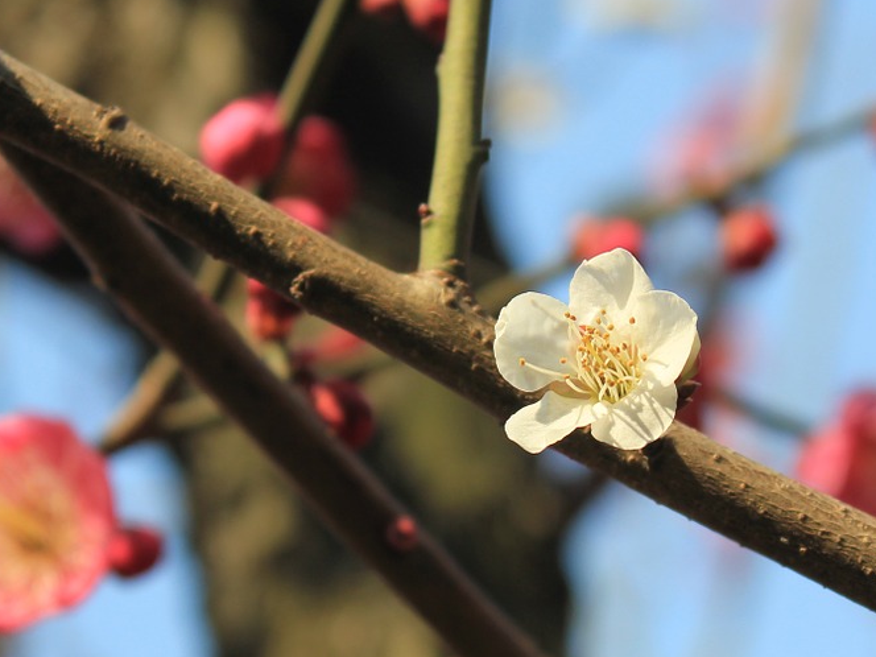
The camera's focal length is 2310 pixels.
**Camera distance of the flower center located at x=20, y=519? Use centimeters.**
Close to 28.7 centimeters.

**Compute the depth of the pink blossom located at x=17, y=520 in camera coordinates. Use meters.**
0.287 meters, roughly.

